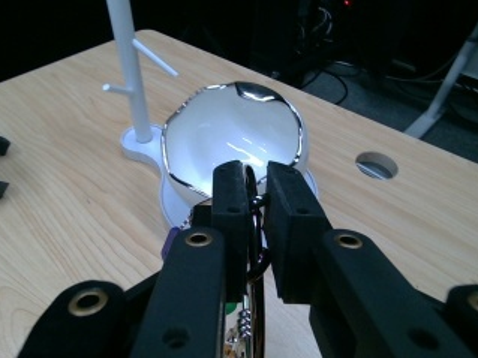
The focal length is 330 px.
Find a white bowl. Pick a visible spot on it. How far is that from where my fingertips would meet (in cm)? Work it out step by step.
Where the fingertips would meet: at (252, 197), depth ≈ 11.2 cm
White bowl: at (236, 122), depth ≈ 35.9 cm
Ahead = object depth - fingertip depth = 35.9 - 11.2 = 24.7 cm
Right of the fingertips ≈ 0.1 cm
Down from the fingertips ≈ -6.8 cm
Straight-line distance = √(ahead² + right² + down²) = √(24.7² + 0.1² + (-6.8)²) = 25.6 cm
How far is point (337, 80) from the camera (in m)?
1.794
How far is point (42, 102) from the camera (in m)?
0.495
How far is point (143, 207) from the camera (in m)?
0.351
